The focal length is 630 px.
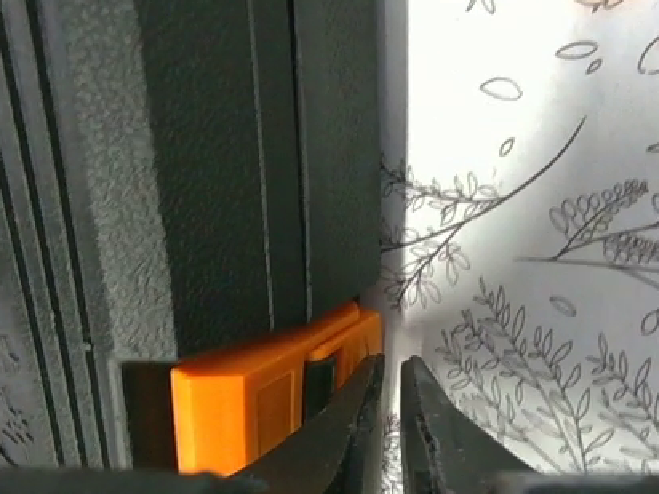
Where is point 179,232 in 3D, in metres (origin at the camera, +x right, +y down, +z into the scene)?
(-0.024, -0.002, 0.104)

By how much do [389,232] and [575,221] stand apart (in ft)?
0.15

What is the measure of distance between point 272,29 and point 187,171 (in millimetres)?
28

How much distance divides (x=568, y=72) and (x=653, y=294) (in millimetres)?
43

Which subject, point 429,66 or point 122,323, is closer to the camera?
point 122,323

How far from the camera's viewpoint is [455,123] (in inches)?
5.15

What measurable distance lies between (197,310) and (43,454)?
77 mm

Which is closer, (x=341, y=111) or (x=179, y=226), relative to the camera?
(x=179, y=226)

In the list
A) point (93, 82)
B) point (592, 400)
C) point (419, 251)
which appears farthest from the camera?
point (419, 251)

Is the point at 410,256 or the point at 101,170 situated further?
the point at 410,256

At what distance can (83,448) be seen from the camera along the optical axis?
13.7 centimetres

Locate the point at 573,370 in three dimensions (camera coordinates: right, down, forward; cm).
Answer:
(5.0, 2.5, 12.3)

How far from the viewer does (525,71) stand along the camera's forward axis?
0.385 feet

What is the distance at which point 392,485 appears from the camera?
6.61 inches

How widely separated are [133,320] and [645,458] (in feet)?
0.33

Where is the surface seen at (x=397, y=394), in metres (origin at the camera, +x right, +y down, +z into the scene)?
(0.018, 0.038, 0.159)

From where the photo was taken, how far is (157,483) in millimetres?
34

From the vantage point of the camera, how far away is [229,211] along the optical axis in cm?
11.0

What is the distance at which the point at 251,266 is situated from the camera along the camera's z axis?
11.5cm

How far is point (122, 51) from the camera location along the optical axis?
95 millimetres

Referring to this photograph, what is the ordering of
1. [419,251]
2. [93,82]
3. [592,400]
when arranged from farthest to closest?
1. [419,251]
2. [592,400]
3. [93,82]

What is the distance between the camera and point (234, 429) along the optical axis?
0.379ft
